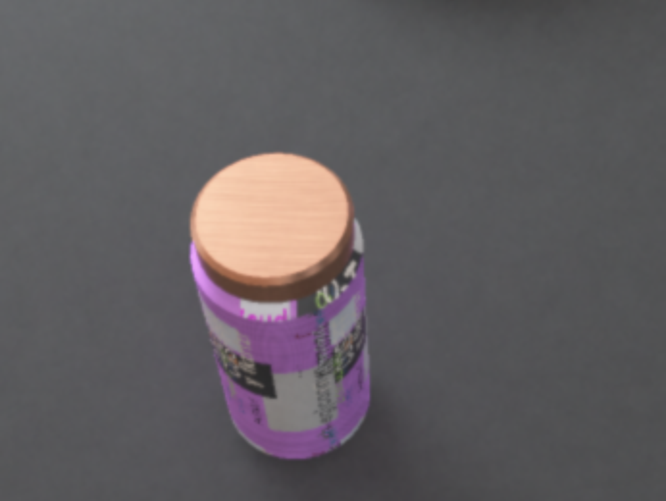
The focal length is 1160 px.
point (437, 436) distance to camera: 19 in.
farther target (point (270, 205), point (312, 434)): Point (312, 434).
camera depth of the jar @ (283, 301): 15 in.
